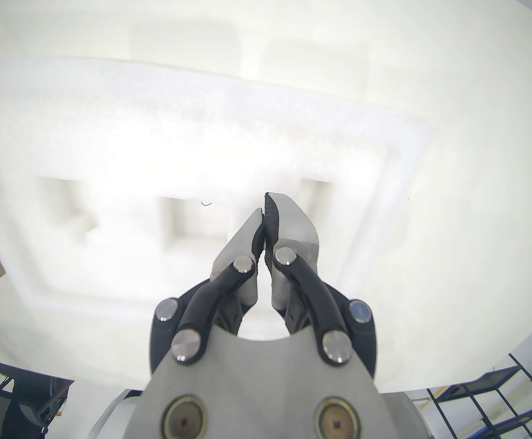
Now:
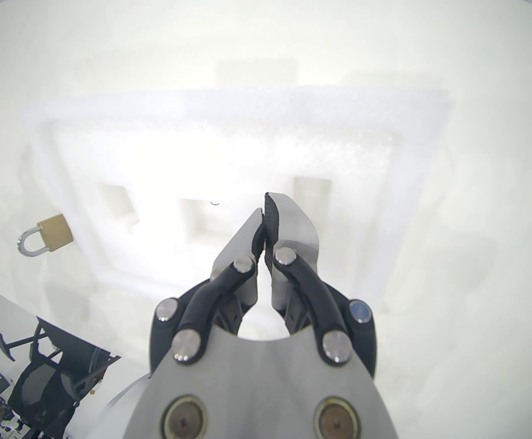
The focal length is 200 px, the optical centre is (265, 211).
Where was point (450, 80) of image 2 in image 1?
[455, 75]
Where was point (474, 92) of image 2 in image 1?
[473, 88]
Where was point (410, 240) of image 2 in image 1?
[404, 228]
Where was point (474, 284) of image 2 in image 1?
[450, 259]
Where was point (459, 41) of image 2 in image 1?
[466, 36]
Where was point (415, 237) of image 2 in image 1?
[409, 225]
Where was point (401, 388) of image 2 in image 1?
[385, 352]
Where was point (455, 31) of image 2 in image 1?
[464, 26]
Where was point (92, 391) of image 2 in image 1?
[58, 413]
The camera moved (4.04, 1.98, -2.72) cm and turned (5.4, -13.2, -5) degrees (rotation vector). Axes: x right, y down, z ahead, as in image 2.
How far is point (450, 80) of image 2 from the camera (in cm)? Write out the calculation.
In image 1: (455, 75)
Lens distortion: too large to triangulate
Depth by eye ≈ 13.2 cm
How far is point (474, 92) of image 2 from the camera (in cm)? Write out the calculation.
In image 1: (473, 88)
Lens distortion: too large to triangulate
Depth by eye ≈ 13.1 cm
